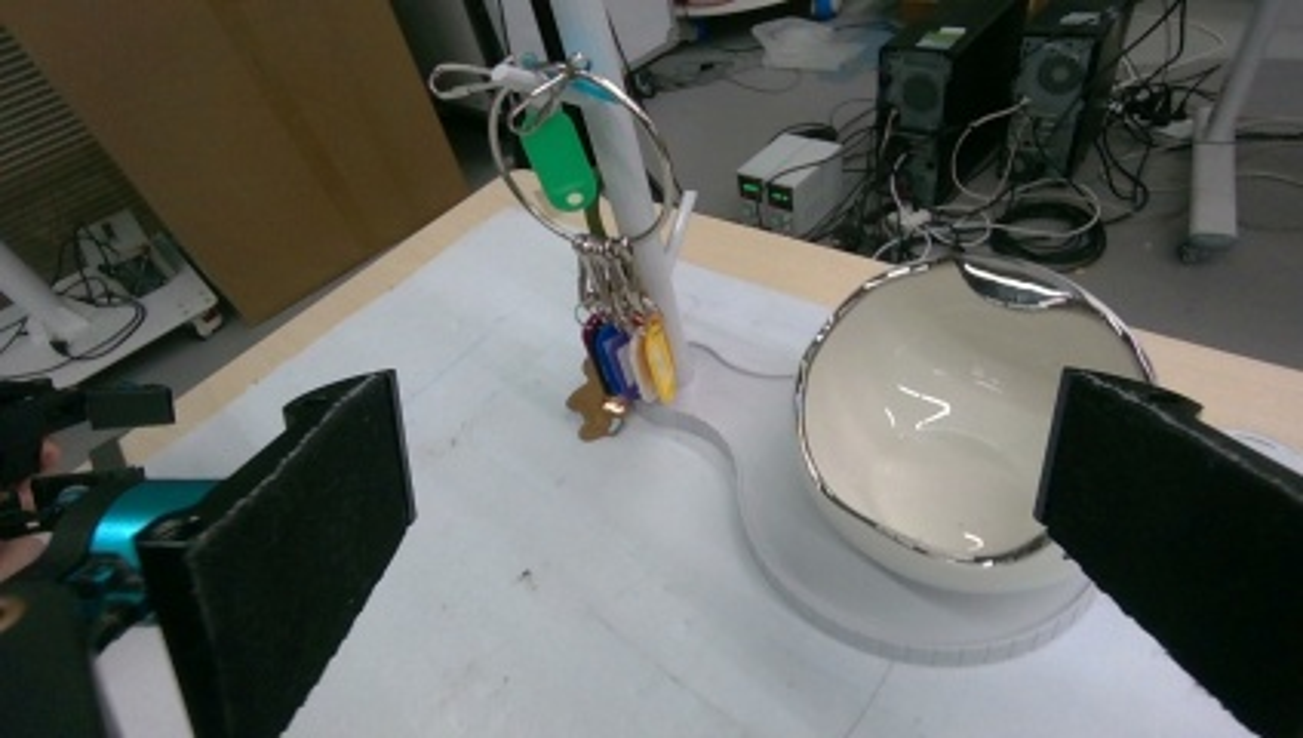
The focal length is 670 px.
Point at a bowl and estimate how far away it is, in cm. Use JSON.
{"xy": [941, 349], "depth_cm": 30.3}
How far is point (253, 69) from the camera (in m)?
1.501
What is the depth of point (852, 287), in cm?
47.1
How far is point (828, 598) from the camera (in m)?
0.285
